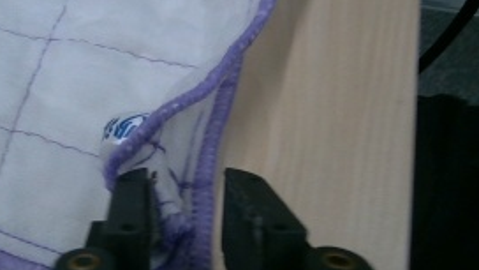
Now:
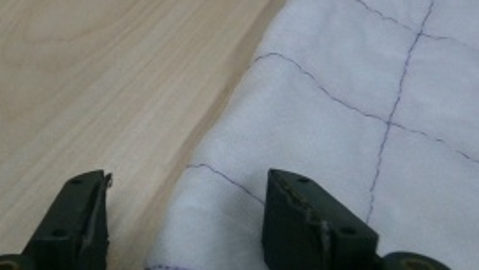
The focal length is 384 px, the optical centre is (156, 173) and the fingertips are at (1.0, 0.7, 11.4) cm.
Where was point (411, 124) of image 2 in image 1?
[63, 35]
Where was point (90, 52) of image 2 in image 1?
out of view
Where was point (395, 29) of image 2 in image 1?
out of view
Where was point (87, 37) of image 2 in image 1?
out of view
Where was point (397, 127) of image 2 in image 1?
[54, 41]
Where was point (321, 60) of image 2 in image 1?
out of view
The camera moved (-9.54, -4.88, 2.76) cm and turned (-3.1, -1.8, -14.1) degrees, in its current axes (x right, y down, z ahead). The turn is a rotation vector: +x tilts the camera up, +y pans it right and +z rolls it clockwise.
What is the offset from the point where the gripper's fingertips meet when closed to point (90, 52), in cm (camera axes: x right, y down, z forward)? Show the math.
Match in image 1: out of view, so can't triangulate
Depth ≈ 13.8 cm
Right of the camera = (x - centre x) * depth / focal length = (90 - 156) * 13.8 / 384 = -2.4 cm
Down from the camera = (y - centre y) * depth / focal length = (52 - 173) * 13.8 / 384 = -4.3 cm
From the fingertips = (right, down, depth) - fingertips = (-2.4, -4.3, 13.8) - (1.0, 0.7, 11.4) = (-3.4, -5.0, 2.4) cm
Between the fingers? no
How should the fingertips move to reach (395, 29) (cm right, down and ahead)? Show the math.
Match in image 1: out of view, so can't triangulate
Depth ≈ 15.0 cm
Right of the camera = (x - centre x) * depth / focal length = (395 - 156) * 15.0 / 384 = 9.3 cm
Down from the camera = (y - centre y) * depth / focal length = (29 - 173) * 15.0 / 384 = -5.6 cm
From the fingertips = (right, down, depth) - fingertips = (9.3, -5.6, 15.0) - (1.0, 0.7, 11.4) = (8.3, -6.3, 3.6) cm
Between the fingers? no
